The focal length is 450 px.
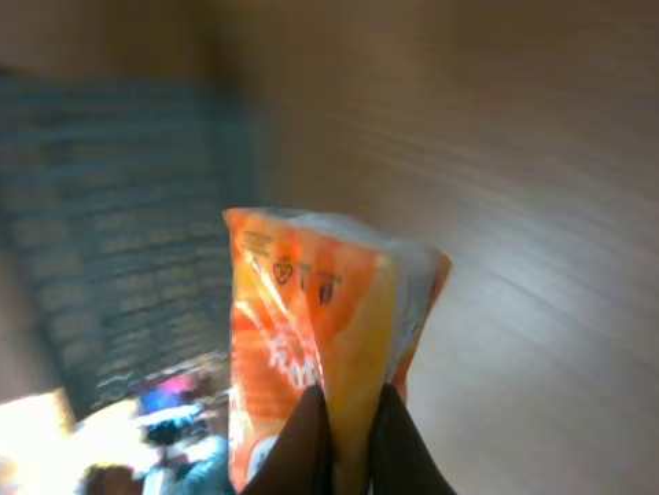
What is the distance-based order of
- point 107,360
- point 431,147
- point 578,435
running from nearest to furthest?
point 578,435, point 431,147, point 107,360

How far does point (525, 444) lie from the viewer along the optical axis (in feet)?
0.643

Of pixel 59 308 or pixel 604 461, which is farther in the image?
pixel 59 308

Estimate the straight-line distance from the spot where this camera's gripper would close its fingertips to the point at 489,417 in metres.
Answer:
0.151

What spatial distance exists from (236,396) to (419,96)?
161 mm

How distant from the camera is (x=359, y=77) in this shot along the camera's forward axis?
0.882 ft

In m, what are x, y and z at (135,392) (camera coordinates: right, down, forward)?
(-0.235, 0.176, 0.546)

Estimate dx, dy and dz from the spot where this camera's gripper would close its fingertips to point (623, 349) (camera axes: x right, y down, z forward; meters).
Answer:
(0.092, -0.001, 0.045)

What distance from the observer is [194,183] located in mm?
512

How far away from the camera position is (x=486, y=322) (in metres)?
0.203

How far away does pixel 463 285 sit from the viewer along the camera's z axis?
21.4 centimetres

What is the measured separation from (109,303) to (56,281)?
5.7 cm

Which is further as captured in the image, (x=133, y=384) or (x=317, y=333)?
(x=133, y=384)

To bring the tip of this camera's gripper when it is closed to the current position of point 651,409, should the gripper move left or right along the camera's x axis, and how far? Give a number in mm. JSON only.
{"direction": "right", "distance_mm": 98}

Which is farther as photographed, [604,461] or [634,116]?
[604,461]

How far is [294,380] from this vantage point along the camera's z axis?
0.109m

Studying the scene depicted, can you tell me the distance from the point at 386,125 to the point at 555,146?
0.116 metres

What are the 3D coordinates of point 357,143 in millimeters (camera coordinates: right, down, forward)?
(19, -68, 291)

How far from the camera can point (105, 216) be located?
1.571 feet

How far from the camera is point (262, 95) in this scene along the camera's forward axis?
0.482 m

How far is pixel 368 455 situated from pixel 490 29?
0.155m

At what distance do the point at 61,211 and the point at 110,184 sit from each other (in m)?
0.053

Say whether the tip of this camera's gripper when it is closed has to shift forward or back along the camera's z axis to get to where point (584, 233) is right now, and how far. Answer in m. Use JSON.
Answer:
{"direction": "forward", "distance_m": 0.050}

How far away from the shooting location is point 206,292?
55.1 cm

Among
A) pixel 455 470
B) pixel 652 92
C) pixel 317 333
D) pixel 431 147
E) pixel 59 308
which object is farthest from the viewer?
pixel 59 308

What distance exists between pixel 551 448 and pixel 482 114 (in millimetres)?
140

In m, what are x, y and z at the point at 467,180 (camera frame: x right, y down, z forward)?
(0.061, -0.029, 0.195)
